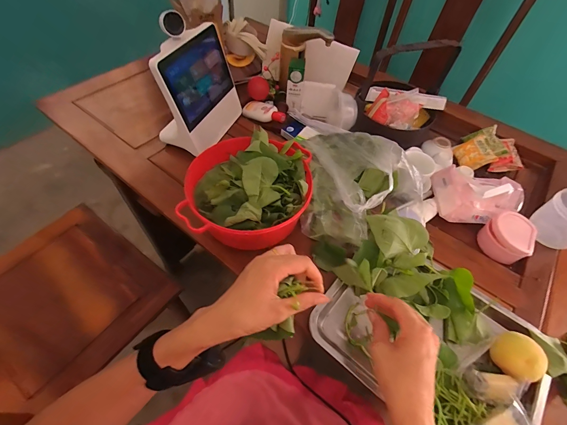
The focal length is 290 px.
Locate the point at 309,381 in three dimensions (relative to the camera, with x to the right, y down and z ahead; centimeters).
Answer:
(5.6, 35.5, 60.1)

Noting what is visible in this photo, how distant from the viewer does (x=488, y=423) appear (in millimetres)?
358

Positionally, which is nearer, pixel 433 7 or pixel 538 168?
pixel 538 168

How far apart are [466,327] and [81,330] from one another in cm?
79.3

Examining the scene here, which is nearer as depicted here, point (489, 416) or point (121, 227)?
point (489, 416)

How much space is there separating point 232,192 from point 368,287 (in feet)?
0.850

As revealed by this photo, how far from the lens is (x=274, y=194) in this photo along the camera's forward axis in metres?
0.476

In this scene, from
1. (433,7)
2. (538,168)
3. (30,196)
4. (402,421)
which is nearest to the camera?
(402,421)

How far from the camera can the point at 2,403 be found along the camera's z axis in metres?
0.600

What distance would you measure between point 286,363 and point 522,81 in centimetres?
161.1

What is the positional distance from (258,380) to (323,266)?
0.884 feet

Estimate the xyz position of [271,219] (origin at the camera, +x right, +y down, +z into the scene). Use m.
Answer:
(-0.019, 0.011, 0.460)

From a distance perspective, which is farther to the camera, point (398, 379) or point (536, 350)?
point (536, 350)

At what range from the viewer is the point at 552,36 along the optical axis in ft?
3.878

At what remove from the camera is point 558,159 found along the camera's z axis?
2.374 feet

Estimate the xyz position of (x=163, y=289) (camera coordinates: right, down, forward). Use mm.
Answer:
(-294, 189, 701)

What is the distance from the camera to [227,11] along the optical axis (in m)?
2.318

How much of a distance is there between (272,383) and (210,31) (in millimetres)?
744

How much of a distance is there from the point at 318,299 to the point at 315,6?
158.1 centimetres

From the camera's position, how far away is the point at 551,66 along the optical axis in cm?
122.5

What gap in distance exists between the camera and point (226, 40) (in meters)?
0.798

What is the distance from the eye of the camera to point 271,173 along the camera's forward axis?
0.477m

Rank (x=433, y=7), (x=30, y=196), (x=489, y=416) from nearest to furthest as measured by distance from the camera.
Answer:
(x=489, y=416) → (x=433, y=7) → (x=30, y=196)
